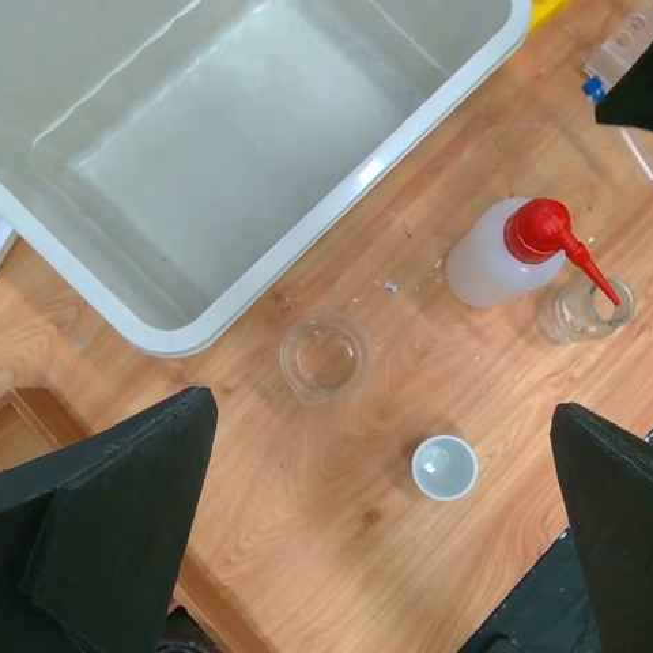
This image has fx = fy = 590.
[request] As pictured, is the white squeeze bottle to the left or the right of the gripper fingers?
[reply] right
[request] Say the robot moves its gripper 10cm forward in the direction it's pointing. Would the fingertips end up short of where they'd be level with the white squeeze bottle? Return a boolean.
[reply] true
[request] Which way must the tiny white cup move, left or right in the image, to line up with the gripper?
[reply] left
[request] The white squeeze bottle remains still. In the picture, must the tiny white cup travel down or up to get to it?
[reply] up
